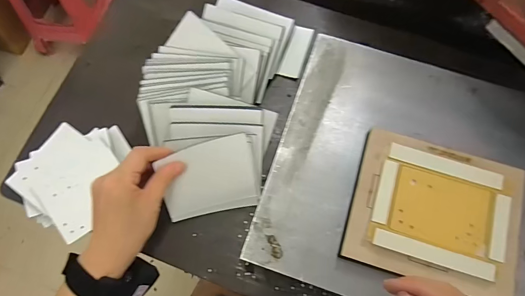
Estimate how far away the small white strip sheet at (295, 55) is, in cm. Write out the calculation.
Edge pixels: (307, 28), (287, 78)
True size ≈ 7.7 cm
Apparent size = √((307 − 287)² + (78 − 28)²) = 54 px
Focal length ≈ 340 px
Distance = focal length × true size ÷ apparent size = 340 × 7.7 ÷ 54 = 48.5 cm
